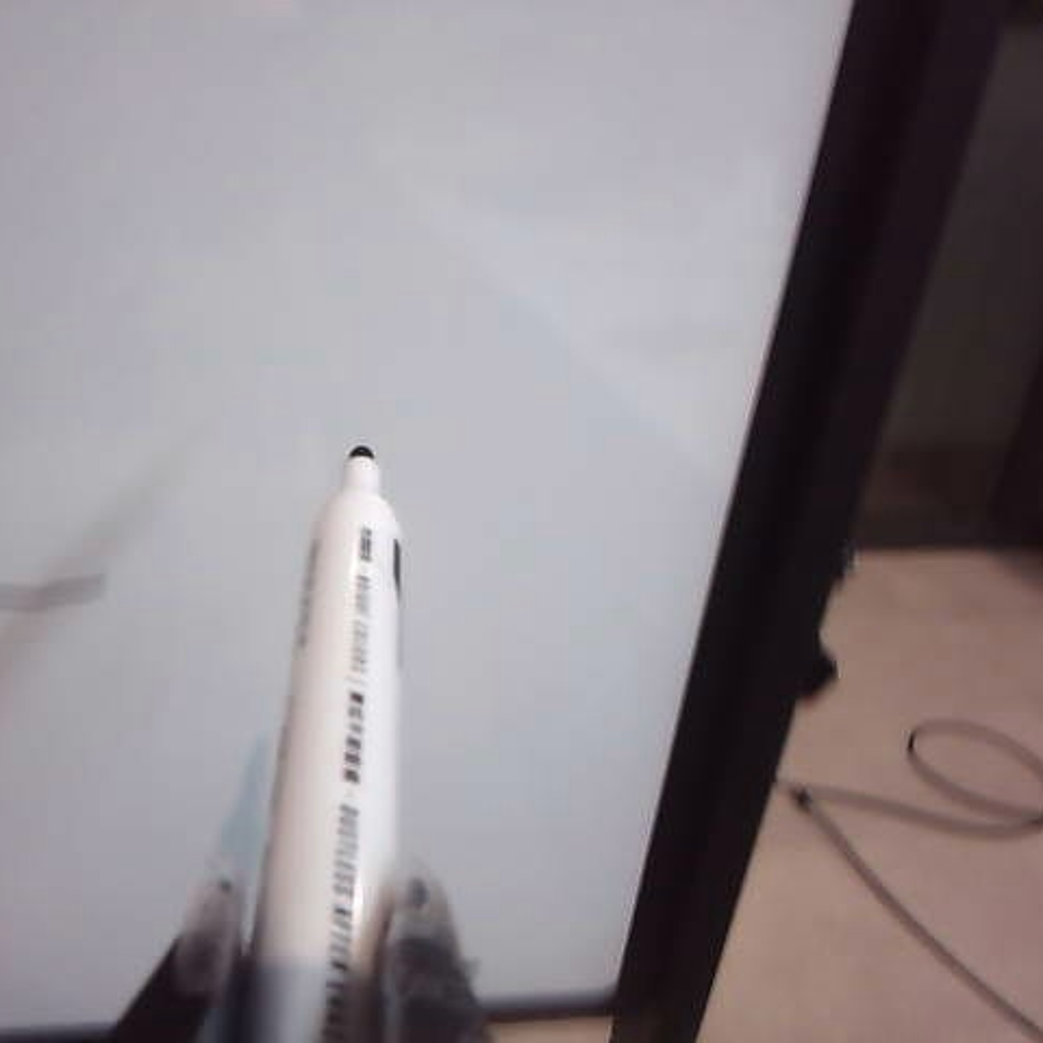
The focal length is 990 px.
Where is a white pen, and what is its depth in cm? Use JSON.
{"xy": [331, 857], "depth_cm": 10.3}
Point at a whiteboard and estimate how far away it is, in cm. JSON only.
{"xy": [74, 281], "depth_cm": 27.5}
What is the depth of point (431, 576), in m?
0.332
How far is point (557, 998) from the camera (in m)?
0.432
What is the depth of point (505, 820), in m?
0.384
